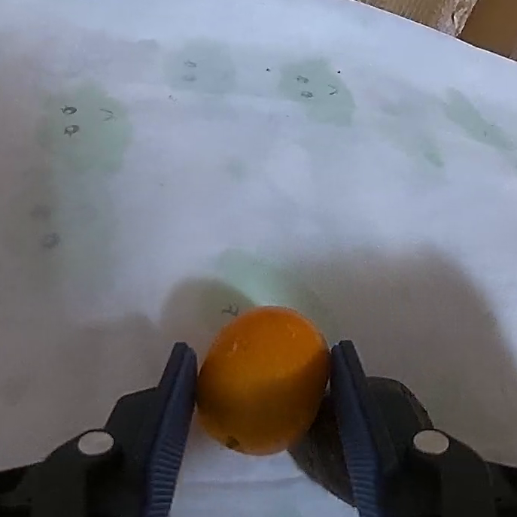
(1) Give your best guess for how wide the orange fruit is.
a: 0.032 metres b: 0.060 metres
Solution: a
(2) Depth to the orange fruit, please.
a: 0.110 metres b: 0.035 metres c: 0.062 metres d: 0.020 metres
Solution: a
